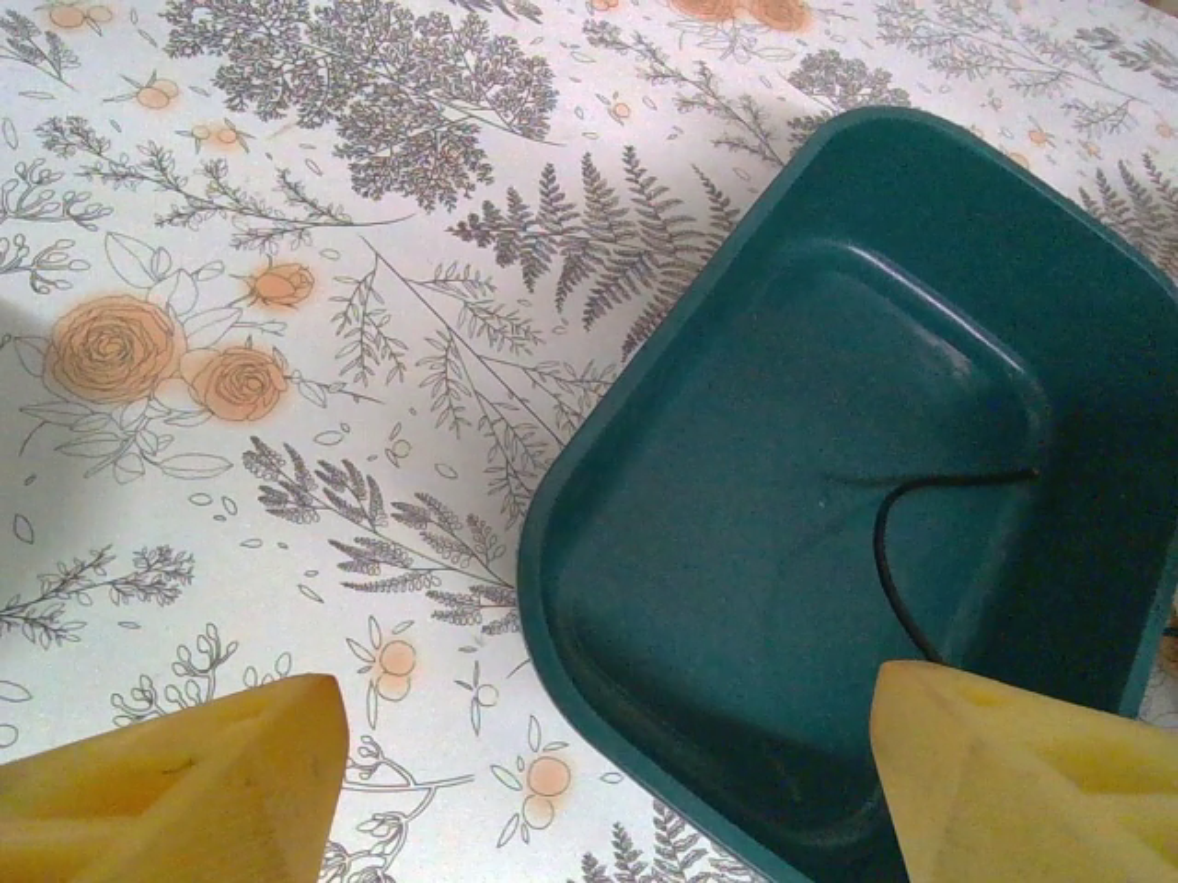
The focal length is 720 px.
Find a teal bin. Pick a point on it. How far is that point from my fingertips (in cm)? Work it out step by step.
Where the fingertips would meet: at (609, 704), depth: about 9.4 cm
Teal bin: at (913, 311), depth: about 30.0 cm
Ahead = object depth - fingertip depth = 30.0 - 9.4 = 20.6 cm
Right of the fingertips: about 13.2 cm
Down from the fingertips: about -8.9 cm
Total distance = sqrt(ahead^2 + right^2 + down^2) = sqrt(20.6^2 + 13.2^2 + (-8.9)^2) = 26.0 cm
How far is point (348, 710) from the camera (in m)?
0.209
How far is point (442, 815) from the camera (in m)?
0.205
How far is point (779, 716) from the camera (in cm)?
23.3
